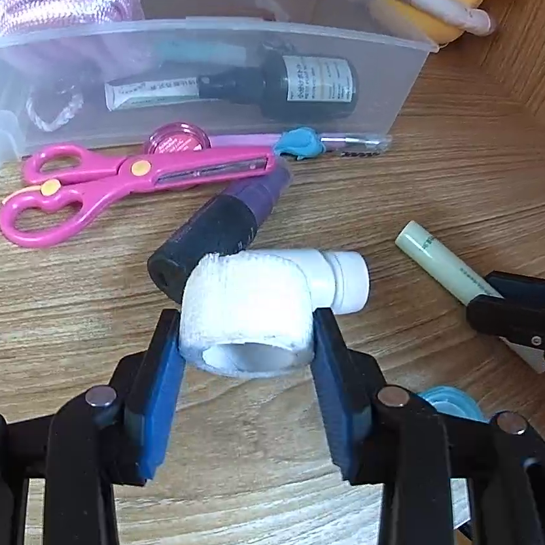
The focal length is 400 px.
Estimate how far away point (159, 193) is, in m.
0.196
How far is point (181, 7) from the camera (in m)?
0.300
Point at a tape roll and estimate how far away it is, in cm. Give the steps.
Location: (246, 320)
Edges: (181, 314), (312, 314)
Apparent size = 312 - 181 = 131 px
Actual size ≈ 3.5 cm
Distance = focal length * actual size / apparent size = 400 * 3.5 / 131 = 10.7 cm
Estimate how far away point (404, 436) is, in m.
0.062
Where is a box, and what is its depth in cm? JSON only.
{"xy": [46, 93], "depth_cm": 16.7}
